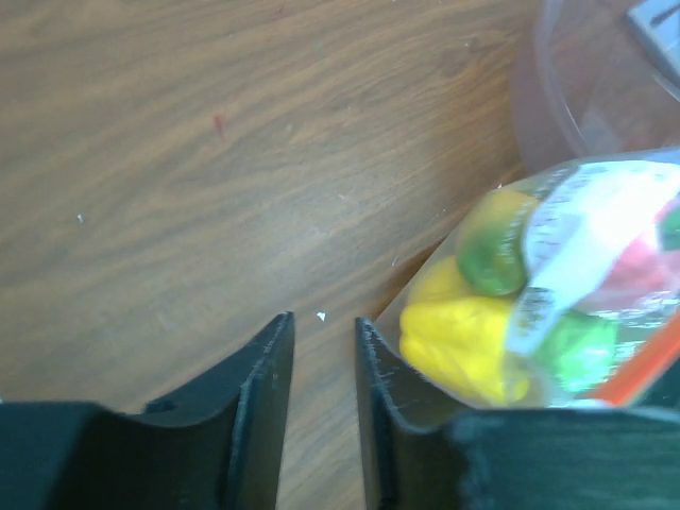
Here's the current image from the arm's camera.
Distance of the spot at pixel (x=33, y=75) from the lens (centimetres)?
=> Roughly 32.8 centimetres.
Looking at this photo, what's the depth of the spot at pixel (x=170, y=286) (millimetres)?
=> Maybe 324 millimetres.
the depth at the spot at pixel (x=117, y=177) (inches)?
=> Estimated at 13.0 inches.
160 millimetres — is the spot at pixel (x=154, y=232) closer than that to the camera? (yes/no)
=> No.
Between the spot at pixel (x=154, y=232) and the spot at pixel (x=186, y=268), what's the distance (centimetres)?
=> It comes to 3.8 centimetres.
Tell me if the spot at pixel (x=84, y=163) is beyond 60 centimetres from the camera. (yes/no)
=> No.
